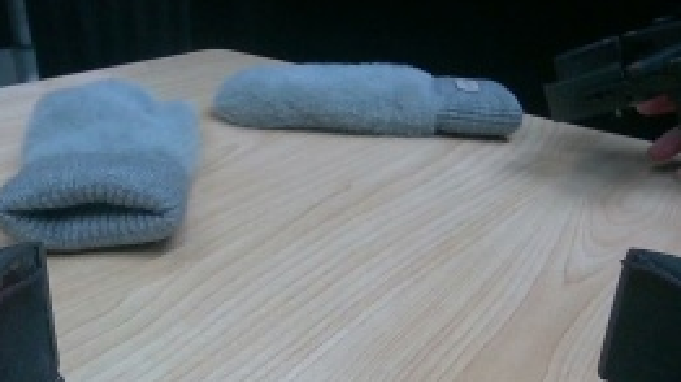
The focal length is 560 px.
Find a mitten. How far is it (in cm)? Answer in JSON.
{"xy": [372, 97], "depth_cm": 39.7}
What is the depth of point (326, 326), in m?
0.21
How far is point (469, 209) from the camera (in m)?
0.31
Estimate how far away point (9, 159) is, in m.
0.35
